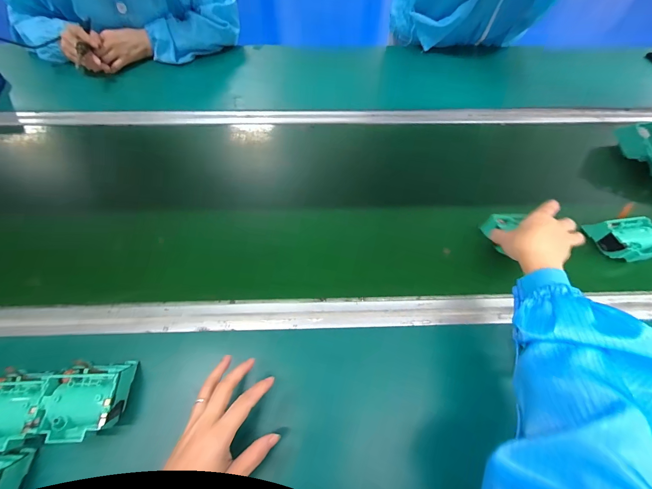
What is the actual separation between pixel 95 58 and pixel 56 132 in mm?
188

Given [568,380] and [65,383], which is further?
[65,383]

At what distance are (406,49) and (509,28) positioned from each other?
0.255m

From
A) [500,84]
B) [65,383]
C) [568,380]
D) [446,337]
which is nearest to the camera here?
[568,380]

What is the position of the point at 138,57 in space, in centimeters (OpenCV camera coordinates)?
(-47.4, -47.3, 75.1)

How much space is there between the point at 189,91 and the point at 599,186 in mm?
1007

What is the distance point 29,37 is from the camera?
0.707 m

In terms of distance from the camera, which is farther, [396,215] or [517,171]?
[396,215]

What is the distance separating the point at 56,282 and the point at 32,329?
890 mm

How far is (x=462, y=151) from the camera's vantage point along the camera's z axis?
79.3 cm

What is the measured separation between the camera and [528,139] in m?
0.699

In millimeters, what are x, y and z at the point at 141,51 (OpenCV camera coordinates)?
(-465, -487, 749)

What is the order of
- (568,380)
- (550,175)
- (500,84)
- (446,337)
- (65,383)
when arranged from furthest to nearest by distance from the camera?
(500,84)
(550,175)
(446,337)
(65,383)
(568,380)

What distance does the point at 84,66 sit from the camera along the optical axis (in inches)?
26.09

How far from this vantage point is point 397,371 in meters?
0.483

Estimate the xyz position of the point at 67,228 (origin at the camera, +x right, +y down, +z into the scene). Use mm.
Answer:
(-841, -52, 968)

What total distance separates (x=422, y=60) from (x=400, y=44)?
0.283 ft

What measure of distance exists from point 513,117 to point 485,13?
294mm

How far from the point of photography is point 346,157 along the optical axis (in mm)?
802

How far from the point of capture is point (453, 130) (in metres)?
0.780

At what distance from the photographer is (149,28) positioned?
70.8cm

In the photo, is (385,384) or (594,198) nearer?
(385,384)

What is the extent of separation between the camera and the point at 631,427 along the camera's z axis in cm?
20.9
